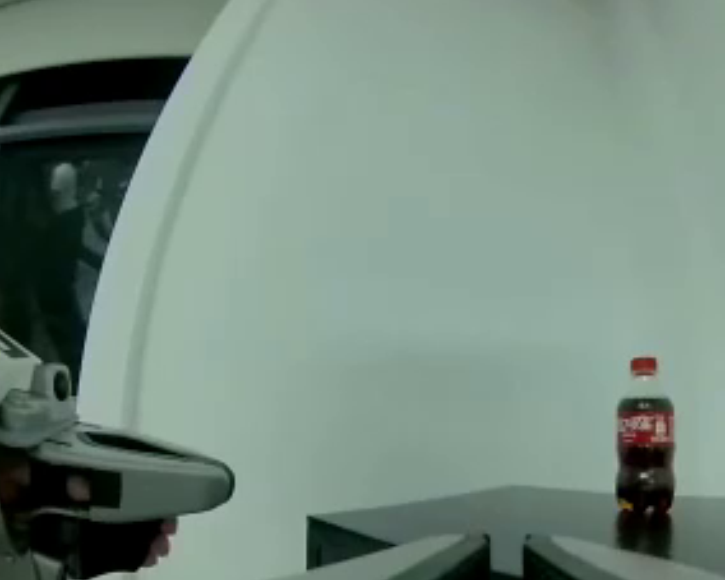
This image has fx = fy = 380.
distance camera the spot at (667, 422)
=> 268 millimeters
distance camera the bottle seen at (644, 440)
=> 271 millimeters
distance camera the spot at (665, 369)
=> 541 millimeters
